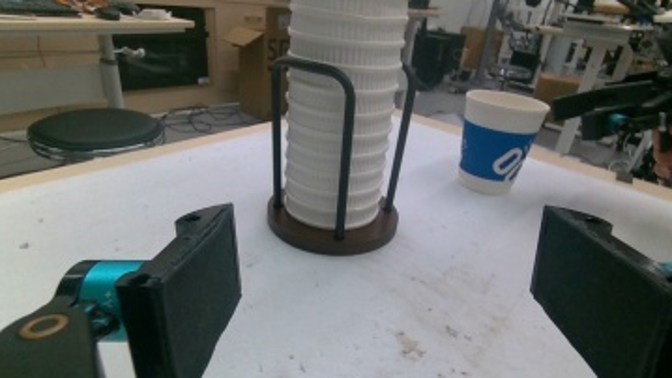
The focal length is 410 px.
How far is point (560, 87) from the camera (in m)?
3.084
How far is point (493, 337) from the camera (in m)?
0.242
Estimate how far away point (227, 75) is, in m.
2.820
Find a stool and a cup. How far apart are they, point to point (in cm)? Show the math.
Stool: at (83, 135), depth ≈ 101.0 cm
Cup: at (506, 115), depth ≈ 37.5 cm
Difference across the image ≈ 82.2 cm
Depth difference = 101.0 - 37.5 = 63.5 cm
Straight-line distance = √(difference across the image² + depth difference²) = √(82.2² + 63.5²) = 103.9 cm
